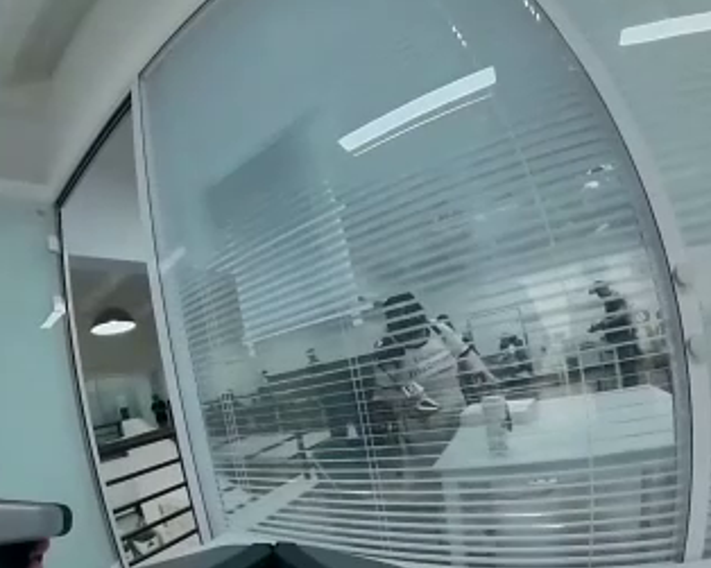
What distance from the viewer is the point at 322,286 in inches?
26.17

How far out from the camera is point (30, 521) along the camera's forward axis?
0.386 ft

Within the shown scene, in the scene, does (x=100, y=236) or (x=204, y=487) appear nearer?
(x=204, y=487)

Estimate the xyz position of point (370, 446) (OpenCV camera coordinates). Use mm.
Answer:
(36, 294, 582)

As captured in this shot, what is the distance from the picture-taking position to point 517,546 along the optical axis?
43.6cm

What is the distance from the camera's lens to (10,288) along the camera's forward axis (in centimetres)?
114.5

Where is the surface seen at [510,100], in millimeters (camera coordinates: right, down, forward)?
(251, -299, 545)

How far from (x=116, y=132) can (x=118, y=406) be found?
1651 mm

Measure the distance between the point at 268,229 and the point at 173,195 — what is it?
383 mm

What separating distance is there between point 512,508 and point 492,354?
9.76 inches

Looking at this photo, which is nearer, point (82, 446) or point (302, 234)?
point (302, 234)

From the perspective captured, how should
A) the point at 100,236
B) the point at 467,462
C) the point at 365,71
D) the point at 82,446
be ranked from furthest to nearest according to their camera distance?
the point at 100,236
the point at 82,446
the point at 365,71
the point at 467,462

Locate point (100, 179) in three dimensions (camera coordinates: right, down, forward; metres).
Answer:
(-1.205, -0.592, 1.437)

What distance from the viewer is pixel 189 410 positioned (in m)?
0.787

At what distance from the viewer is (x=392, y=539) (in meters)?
0.526

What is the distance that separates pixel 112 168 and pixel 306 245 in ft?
4.472

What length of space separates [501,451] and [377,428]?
0.709 ft

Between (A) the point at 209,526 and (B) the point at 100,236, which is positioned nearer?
(A) the point at 209,526

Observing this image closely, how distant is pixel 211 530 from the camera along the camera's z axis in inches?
27.93

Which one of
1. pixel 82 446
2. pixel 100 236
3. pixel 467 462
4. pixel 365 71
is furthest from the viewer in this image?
pixel 100 236

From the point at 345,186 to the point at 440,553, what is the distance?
0.688 metres

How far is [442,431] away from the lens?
0.535 m

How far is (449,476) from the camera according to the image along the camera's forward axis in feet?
1.687
